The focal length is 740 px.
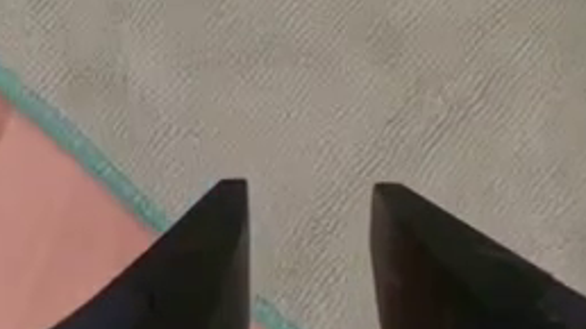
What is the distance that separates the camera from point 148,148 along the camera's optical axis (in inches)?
8.59

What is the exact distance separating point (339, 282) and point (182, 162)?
0.191 ft

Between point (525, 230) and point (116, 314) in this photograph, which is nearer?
point (116, 314)

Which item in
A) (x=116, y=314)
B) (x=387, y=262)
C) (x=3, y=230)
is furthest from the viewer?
(x=3, y=230)

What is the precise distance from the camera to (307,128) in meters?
0.222

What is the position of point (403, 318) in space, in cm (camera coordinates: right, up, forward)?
(1.3, -1.8, 9.1)

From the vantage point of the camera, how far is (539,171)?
226 mm

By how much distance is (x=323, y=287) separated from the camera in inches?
8.65

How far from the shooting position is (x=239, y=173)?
0.720ft

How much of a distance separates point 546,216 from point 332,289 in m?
0.067

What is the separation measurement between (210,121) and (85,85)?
0.130 ft

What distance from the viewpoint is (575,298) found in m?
0.075

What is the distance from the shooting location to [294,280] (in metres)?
0.219

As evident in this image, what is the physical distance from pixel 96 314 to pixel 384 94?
0.544 feet

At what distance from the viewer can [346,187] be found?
222 mm

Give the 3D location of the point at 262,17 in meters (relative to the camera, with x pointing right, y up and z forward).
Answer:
(-0.010, 0.045, 0.223)

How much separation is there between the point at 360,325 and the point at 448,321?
0.146m

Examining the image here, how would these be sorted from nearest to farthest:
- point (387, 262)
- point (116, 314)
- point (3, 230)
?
point (116, 314), point (387, 262), point (3, 230)

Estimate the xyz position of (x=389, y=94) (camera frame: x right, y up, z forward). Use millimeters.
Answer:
(29, 22, 224)

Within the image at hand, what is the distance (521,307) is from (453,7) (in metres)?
0.169

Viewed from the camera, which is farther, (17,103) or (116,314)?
(17,103)

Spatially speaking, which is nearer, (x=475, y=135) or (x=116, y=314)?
(x=116, y=314)

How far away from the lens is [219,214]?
0.097 metres
